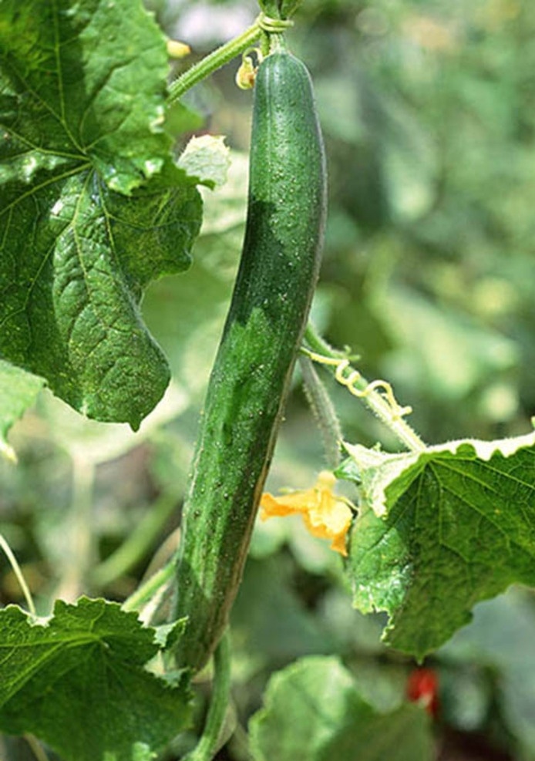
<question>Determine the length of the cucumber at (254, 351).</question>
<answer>0.231 m</answer>
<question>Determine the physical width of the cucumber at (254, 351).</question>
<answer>0.028 m</answer>
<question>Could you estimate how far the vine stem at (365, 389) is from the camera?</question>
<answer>0.695 m</answer>
